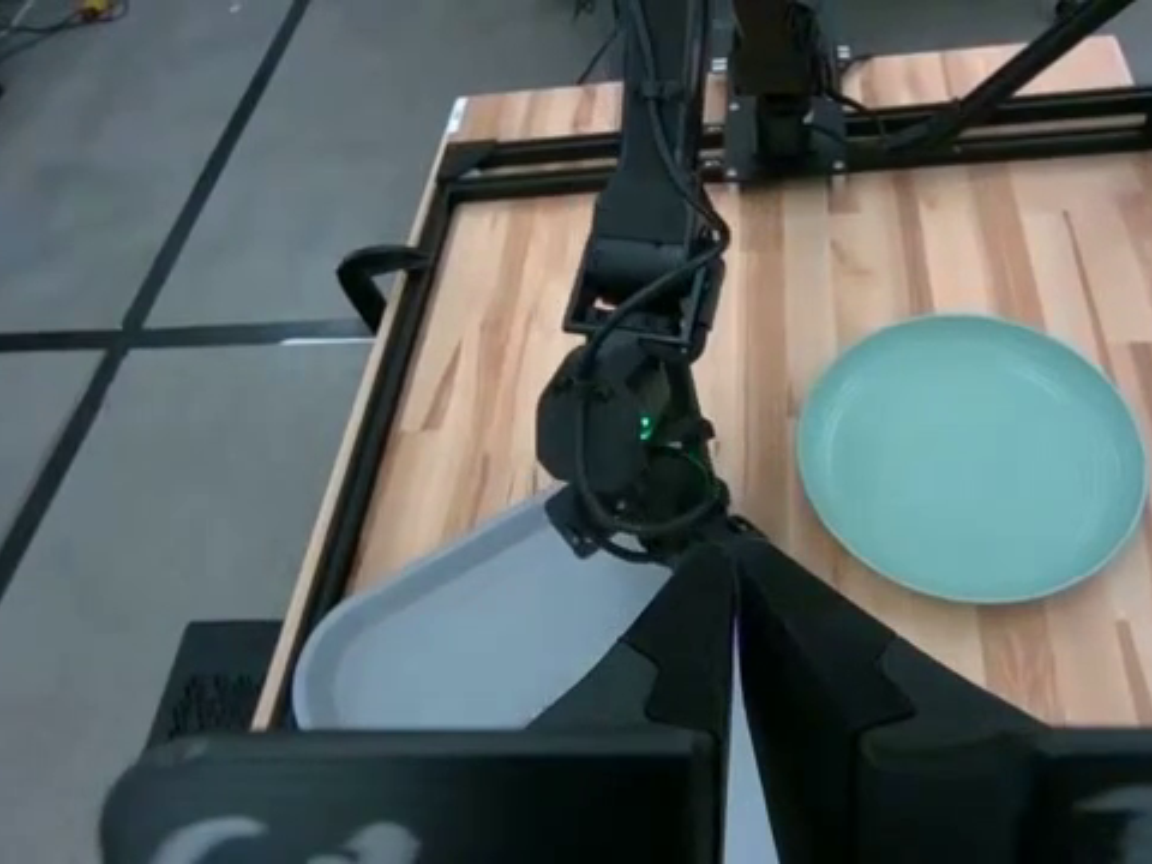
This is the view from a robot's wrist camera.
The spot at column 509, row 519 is 2.0 cm above the table.
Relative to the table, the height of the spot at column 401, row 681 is 0.0 cm.
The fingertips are 45.5 cm off the table.
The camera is 55.8 cm above the table.
